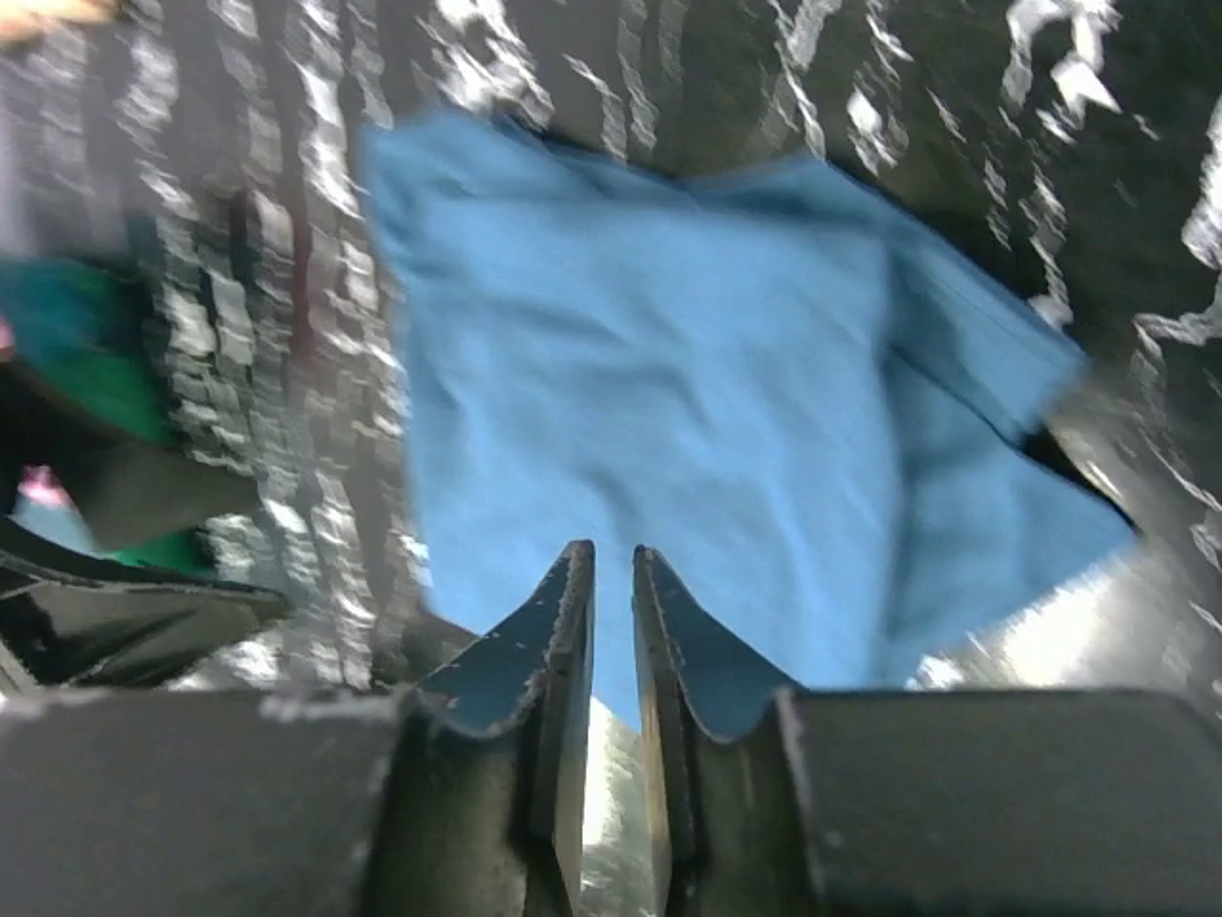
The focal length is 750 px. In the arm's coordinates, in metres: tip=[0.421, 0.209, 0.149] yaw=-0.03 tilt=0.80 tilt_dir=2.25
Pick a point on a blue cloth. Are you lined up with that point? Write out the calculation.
Blue cloth: pixel (745, 373)
Spot straight below the gripper: (785, 454)
Gap right in the image ≈ -0.013 m
Gap up in the image ≈ 0.023 m
Image right, in the arm's axes = (cos(yaw), sin(yaw)) = (cos(-0.03), sin(-0.03)) = (1.000, -0.030)
Image up, in the arm's axes = (-sin(yaw), cos(yaw)) = (0.030, 1.000)
Move = gap right * image right + gap up * image up = -0.013 * (1.000, -0.030) + 0.023 * (0.030, 1.000) = (-0.012, 0.023) m
New position = tip + move = (0.421, 0.209) + (-0.012, 0.023) = (0.409, 0.232) m
Length of the move = sqrt((-0.012)^2 + 0.023^2) = 0.026 m
Lined up (within 0.02 m)? 0.026 >= 0.02, so no
